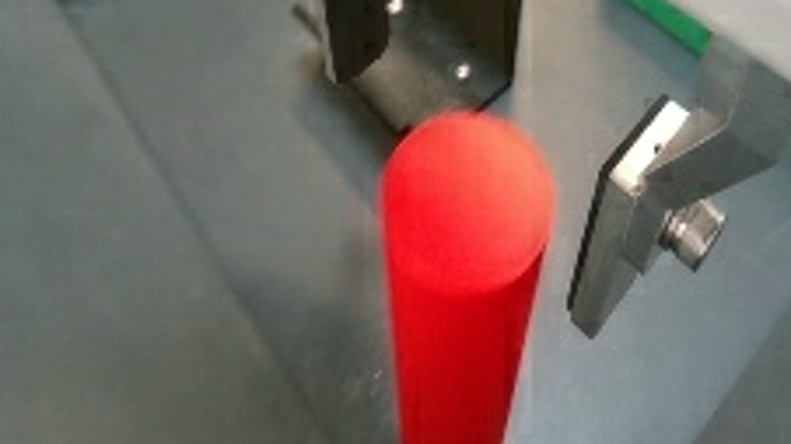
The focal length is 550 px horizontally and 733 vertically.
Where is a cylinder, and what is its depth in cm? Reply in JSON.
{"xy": [463, 197], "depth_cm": 15.6}
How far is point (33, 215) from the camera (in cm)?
25.6
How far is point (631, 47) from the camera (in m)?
0.419
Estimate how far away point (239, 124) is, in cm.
38.0
